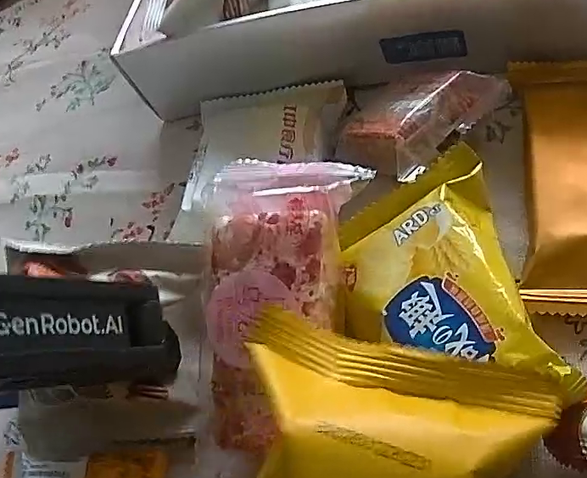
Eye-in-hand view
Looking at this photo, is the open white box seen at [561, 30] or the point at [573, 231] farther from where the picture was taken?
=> open white box seen at [561, 30]
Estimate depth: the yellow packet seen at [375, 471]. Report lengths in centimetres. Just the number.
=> 11.2
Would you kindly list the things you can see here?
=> Wrapped snack packets, a box, a cloth and part of a gripper
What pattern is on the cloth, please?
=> Small red flowers with green leaves
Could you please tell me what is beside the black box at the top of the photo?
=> The box at the top is actually white, and there are several wrapped packets beside it.
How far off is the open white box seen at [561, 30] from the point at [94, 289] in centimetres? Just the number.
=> 18.4
